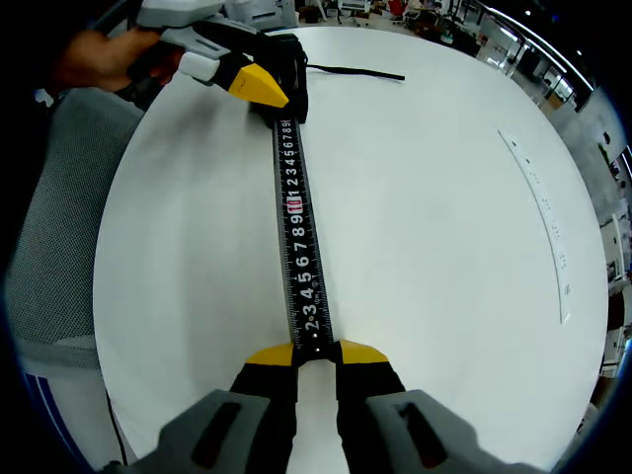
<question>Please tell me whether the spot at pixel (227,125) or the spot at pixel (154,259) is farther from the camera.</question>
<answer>The spot at pixel (227,125).</answer>
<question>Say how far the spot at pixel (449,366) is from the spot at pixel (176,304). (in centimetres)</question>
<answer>21.8 cm.</answer>
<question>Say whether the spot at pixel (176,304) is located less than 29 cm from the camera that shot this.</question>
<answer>Yes.</answer>
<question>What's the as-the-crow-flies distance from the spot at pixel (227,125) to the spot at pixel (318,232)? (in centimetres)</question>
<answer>16.0 cm.</answer>
